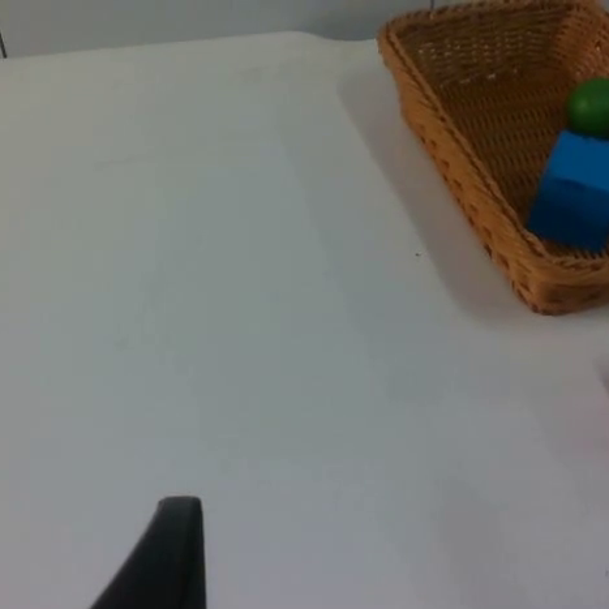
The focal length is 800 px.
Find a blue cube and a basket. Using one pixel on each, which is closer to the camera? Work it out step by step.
Blue cube: pixel (587, 176), depth ~ 49.7 cm
Basket: pixel (485, 72), depth ~ 66.4 cm
Compare the depths: 49.7 < 66.4
Closer to the camera: blue cube
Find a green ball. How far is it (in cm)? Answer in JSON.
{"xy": [599, 101], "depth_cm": 58.2}
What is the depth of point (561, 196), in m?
0.506
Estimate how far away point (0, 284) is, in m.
0.550
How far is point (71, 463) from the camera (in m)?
0.457
